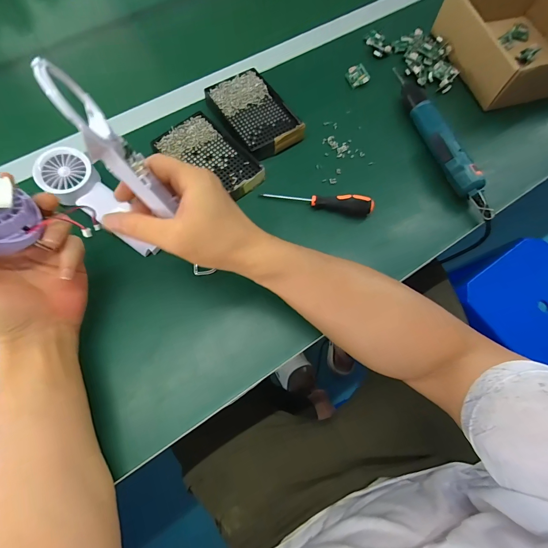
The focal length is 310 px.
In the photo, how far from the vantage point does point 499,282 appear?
970mm

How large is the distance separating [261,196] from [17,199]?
0.857ft

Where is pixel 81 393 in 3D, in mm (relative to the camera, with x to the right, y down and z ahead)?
(-186, 115, 297)

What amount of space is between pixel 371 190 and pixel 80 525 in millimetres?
469

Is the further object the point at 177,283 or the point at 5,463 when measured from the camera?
the point at 177,283

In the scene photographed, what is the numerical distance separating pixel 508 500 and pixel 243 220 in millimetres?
321

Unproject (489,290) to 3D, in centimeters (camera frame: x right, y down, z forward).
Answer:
(71.2, 5.3, 101.9)

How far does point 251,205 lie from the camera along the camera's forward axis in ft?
1.399

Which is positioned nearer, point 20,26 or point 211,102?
point 211,102

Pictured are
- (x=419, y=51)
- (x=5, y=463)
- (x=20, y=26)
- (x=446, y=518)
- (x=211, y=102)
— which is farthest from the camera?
(x=20, y=26)

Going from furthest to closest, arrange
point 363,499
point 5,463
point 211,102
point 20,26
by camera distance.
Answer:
point 20,26 > point 211,102 > point 363,499 > point 5,463

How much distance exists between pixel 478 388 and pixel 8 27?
100.0 centimetres

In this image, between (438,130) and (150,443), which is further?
(438,130)

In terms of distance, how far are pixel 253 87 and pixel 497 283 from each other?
0.952 meters

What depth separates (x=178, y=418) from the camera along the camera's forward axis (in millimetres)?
336

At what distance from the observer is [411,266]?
0.454 meters

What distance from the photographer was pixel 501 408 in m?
0.254

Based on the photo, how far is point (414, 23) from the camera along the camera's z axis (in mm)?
536

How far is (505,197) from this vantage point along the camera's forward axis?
500mm

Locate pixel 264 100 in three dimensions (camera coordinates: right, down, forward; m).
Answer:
(-0.014, -0.260, 0.463)

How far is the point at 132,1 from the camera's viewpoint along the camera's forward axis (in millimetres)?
693

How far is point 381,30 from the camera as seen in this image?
530mm

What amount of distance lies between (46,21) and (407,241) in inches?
33.60
